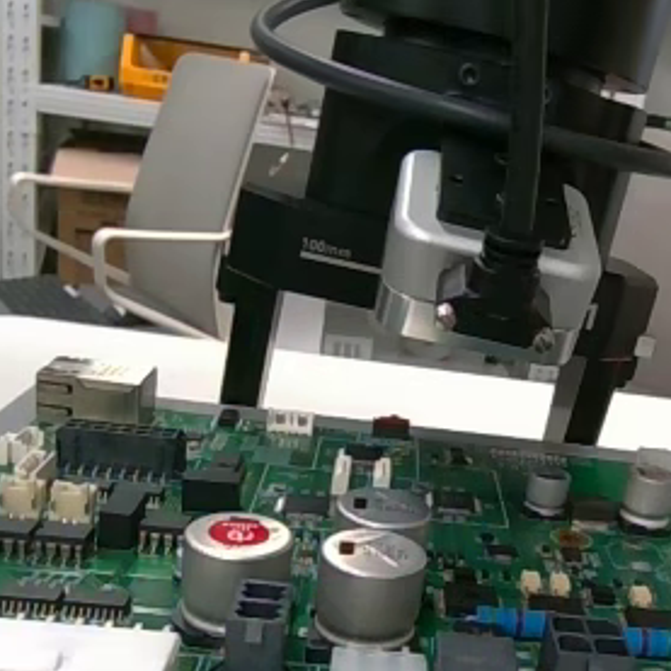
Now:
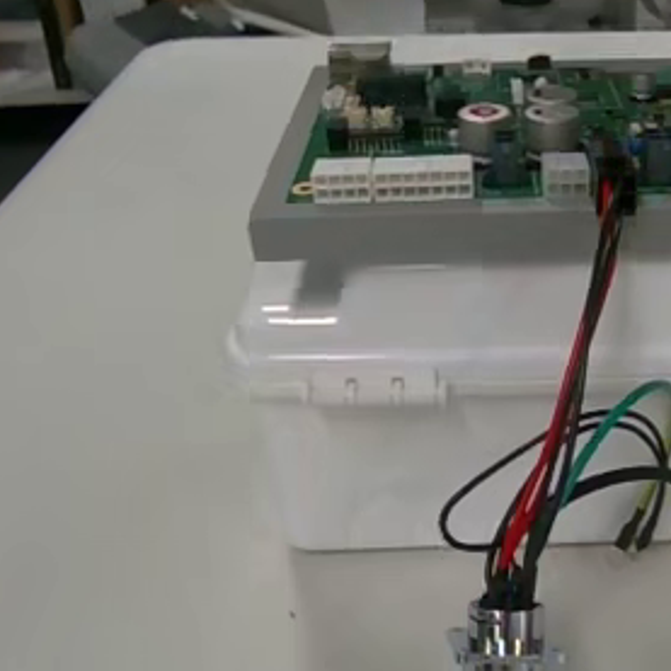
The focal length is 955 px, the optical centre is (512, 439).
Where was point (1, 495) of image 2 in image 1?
out of view
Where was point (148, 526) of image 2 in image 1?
out of view
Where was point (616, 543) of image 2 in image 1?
out of view
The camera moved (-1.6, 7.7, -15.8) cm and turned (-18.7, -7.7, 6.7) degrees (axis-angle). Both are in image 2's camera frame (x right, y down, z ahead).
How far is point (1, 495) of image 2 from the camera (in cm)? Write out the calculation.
Match in image 1: out of view, so can't triangulate
Depth ≈ 42.2 cm
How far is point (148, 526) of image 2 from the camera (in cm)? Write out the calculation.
Match in image 1: out of view, so can't triangulate
Depth ≈ 40.4 cm
